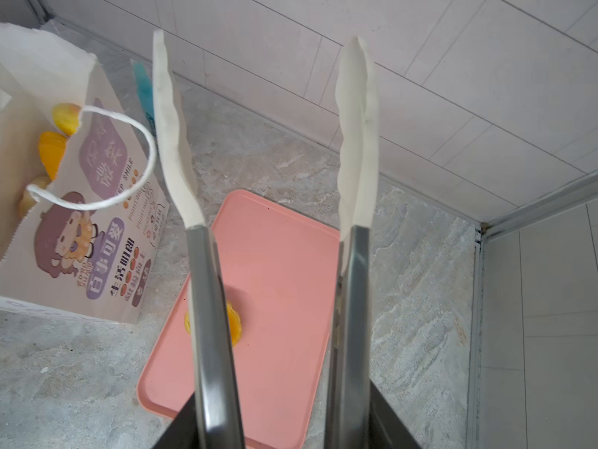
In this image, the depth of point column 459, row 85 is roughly 469 mm.
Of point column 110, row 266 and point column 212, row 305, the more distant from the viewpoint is point column 110, row 266.
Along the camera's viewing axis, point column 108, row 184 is 275 mm out.
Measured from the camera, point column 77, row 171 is 219 mm away.
